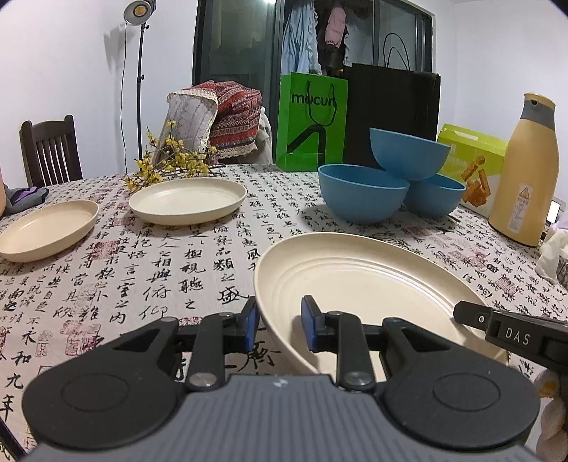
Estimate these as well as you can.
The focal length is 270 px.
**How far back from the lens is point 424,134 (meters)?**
From the viewpoint of this photo, point 424,134 is 0.61 meters away.

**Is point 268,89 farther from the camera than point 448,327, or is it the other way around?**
Comparing how far point 268,89 and point 448,327 are from the camera, the farther is point 268,89.

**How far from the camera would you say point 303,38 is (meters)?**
Point 303,38 sits 2.17 meters from the camera.

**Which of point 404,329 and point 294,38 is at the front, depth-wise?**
Of point 404,329 and point 294,38, the shallower in depth is point 404,329.

